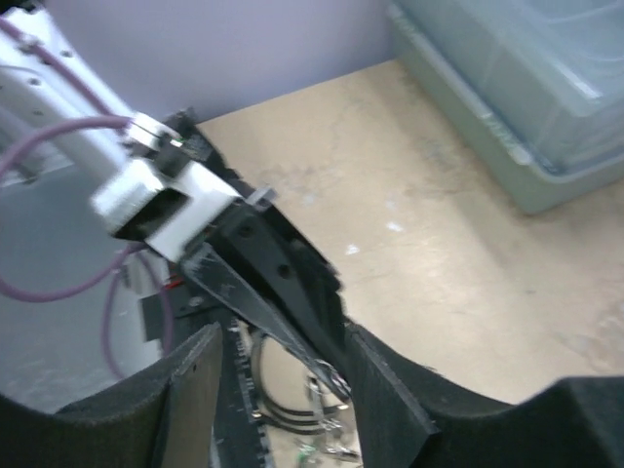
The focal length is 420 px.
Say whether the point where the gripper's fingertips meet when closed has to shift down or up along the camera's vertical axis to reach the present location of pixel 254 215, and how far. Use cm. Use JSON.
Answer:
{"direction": "up", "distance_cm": 3.8}

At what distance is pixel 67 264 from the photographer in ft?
2.078

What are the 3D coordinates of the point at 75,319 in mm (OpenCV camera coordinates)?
(-341, 123, 588)

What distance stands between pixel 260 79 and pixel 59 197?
404 millimetres

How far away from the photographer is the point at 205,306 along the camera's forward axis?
57.4 centimetres

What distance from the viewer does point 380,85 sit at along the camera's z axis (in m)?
0.751

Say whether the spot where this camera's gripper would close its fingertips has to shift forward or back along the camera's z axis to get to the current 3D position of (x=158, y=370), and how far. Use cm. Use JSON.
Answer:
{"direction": "back", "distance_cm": 5.6}

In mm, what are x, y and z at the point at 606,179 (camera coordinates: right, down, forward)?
(390, -71, 578)

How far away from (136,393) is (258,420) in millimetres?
473

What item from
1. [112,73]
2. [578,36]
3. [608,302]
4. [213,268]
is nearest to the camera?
[213,268]

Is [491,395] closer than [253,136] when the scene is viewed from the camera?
Yes

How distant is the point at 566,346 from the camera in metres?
0.514

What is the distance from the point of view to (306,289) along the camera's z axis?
253mm

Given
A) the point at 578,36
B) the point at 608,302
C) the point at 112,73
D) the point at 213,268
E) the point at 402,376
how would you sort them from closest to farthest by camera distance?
the point at 402,376, the point at 213,268, the point at 578,36, the point at 608,302, the point at 112,73

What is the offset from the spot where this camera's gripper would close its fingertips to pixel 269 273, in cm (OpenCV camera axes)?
(-1.5, -0.5, 9.8)

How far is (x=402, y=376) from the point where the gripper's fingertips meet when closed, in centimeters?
6.6

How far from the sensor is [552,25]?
1.550ft

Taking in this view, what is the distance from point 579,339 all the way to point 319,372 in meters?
0.423

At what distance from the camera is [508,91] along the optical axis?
51.8 centimetres

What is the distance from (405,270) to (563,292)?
0.195 meters

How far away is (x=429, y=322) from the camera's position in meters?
0.544

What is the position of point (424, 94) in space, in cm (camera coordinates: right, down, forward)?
(18.9, -23.7, 72.9)

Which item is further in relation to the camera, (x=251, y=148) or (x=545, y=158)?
(x=251, y=148)

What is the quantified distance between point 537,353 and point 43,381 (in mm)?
635

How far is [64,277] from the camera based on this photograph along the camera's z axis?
623mm

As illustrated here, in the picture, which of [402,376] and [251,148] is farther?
[251,148]

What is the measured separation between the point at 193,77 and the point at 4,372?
0.532 meters
